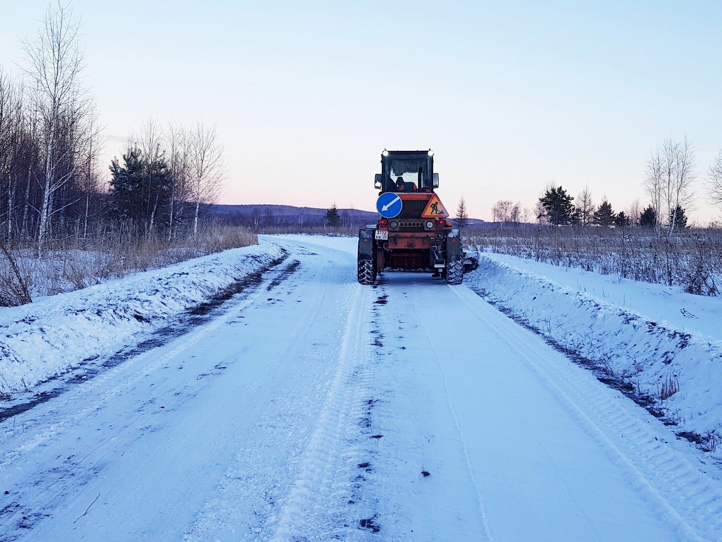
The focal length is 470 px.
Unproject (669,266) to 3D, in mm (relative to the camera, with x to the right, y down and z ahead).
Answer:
(7394, -115, 11180)

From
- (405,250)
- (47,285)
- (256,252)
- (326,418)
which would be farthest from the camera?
(256,252)

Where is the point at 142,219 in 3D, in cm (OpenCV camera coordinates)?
(-1617, -383, 3462)

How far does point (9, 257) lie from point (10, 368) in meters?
3.98

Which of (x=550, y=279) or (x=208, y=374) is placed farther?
(x=550, y=279)

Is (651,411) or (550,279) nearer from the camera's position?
(651,411)

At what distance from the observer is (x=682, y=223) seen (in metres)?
47.4

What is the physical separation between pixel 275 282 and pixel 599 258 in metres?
10.7

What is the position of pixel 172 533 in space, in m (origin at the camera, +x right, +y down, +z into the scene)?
(-1.01, 1.40, 2.50)

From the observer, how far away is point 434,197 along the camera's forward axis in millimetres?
12664

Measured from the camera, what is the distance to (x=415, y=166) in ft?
45.9

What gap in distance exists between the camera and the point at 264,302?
31.8 feet

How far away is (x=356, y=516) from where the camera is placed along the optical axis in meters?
2.67

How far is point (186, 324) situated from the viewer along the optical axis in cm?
769

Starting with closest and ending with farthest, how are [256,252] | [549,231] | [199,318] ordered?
[199,318] < [256,252] < [549,231]

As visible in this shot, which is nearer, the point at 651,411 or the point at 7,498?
the point at 7,498

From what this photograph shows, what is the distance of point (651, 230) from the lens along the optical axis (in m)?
34.0

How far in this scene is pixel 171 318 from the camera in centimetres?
814

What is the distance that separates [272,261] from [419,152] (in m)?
8.67

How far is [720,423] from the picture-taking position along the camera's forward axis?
154 inches

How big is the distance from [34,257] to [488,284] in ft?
38.2

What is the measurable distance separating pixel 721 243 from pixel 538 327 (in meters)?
9.15

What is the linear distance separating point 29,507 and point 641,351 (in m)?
6.24
